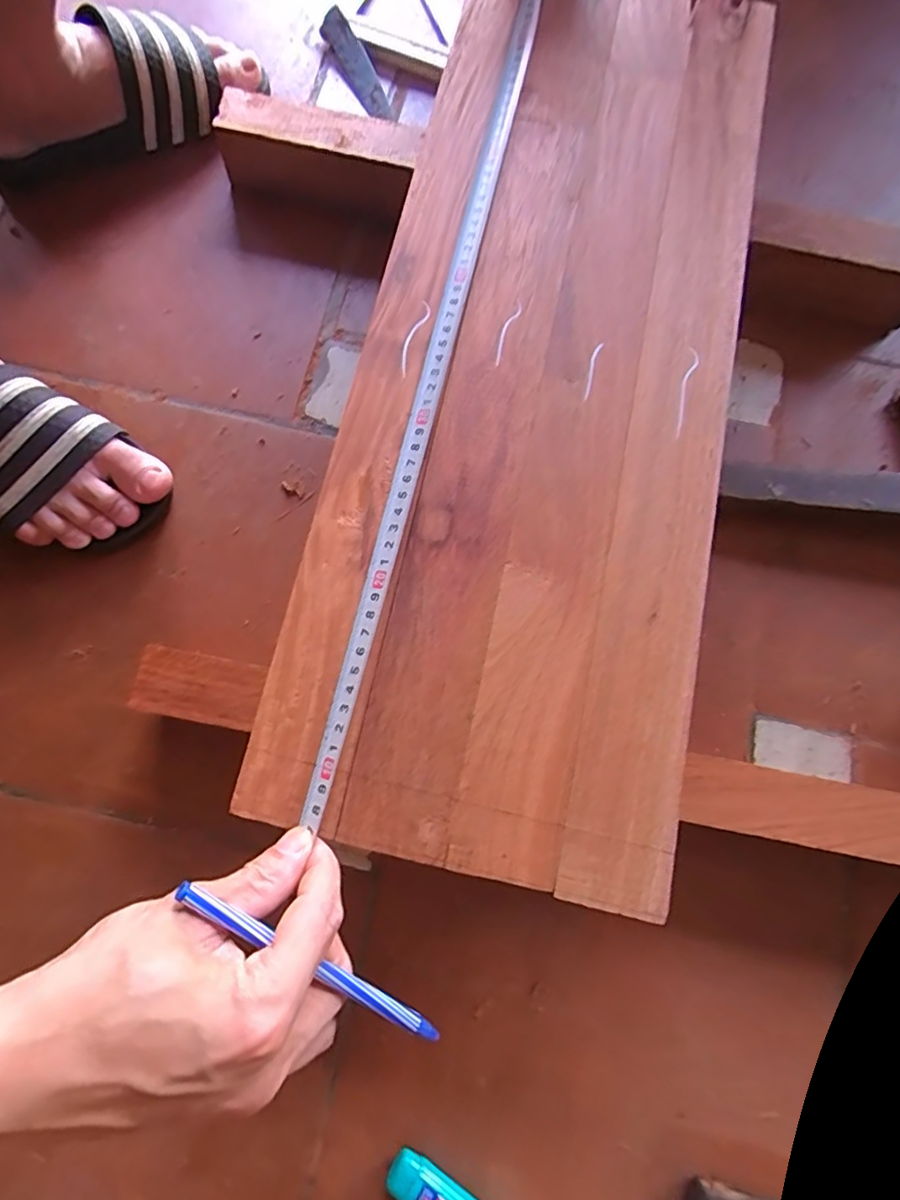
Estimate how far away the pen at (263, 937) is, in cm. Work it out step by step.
Edges: (176, 888), (437, 1040)
True span parallel to the image plane ≈ 12.7 cm
Apparent span = √((437 - 176)² + (1040 - 888)²) = 302 px
Focal length ≈ 550 px
Distance from the camera = focal length × true span / apparent span = 550 × 12.7 / 302 = 23.1 cm
